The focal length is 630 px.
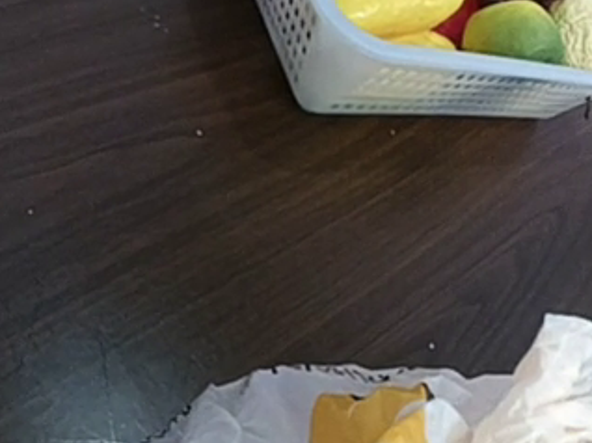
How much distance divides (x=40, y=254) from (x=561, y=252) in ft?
1.243

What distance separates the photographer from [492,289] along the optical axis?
0.413m

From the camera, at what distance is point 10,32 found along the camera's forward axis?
1.156ft

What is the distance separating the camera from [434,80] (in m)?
0.390

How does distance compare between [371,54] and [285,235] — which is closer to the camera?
[371,54]

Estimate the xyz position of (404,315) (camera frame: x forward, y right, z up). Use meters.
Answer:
(0.371, 0.066, -0.057)

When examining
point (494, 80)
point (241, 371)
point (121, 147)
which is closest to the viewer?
point (241, 371)

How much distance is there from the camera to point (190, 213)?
0.345m

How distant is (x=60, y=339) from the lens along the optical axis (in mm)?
280

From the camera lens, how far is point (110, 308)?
11.76 inches

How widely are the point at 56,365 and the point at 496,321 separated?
0.905ft

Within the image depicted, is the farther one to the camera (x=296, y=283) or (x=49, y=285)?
(x=296, y=283)

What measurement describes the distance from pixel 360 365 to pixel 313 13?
0.665ft

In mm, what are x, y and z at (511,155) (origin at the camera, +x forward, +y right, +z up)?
(500, 179, 55)

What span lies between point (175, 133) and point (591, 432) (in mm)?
288

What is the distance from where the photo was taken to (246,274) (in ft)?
1.118

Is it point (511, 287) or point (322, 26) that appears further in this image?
point (511, 287)

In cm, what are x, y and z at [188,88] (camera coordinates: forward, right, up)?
(39.0, -6.8, 8.5)

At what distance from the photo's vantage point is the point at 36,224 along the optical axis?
0.303 metres

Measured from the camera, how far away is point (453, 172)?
17.92 inches

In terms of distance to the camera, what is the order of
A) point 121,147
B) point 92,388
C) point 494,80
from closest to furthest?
point 92,388 → point 121,147 → point 494,80

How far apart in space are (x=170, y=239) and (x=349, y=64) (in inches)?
5.56

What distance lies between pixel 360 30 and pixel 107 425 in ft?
0.767
